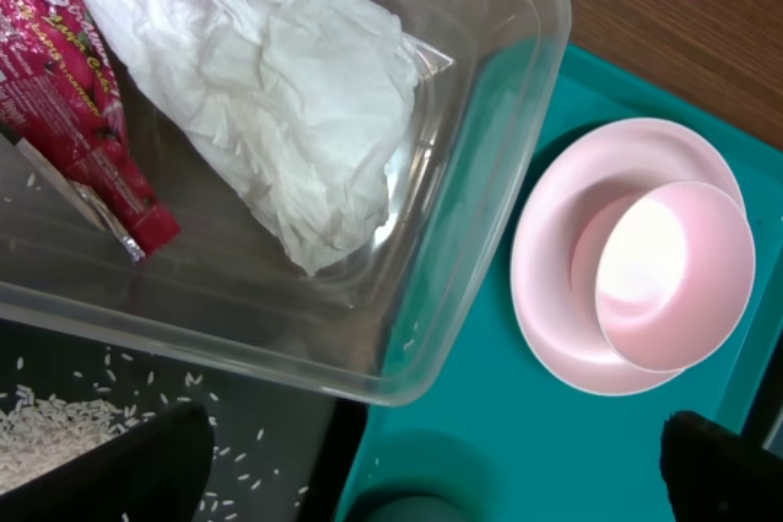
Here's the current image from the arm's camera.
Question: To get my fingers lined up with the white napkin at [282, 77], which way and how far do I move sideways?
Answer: To line the gripper up with the white napkin, it needs to move 7.2 cm left.

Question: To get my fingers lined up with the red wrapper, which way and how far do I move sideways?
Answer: To line the gripper up with the red wrapper, it needs to move 16.2 cm left.

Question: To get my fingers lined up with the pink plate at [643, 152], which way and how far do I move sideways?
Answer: To line the gripper up with the pink plate at [643, 152], it needs to move 13.7 cm right.

